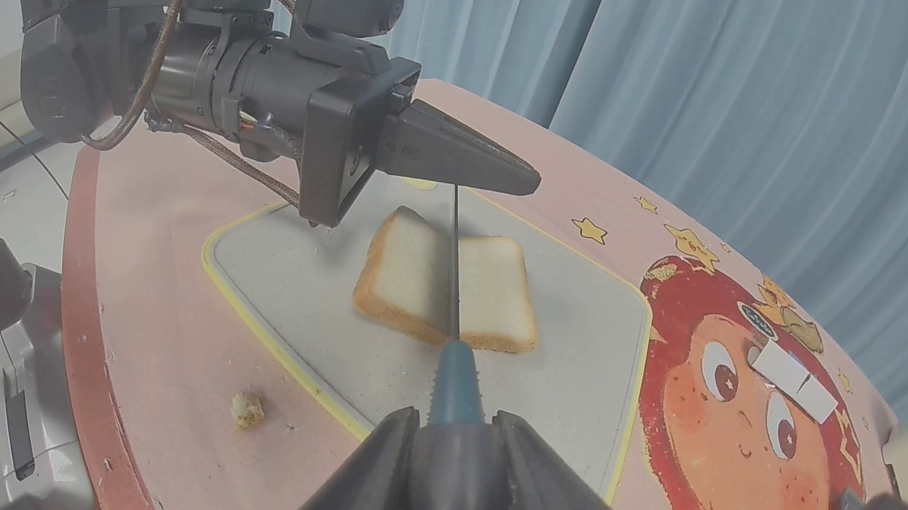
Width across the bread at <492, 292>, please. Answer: About 38 millimetres
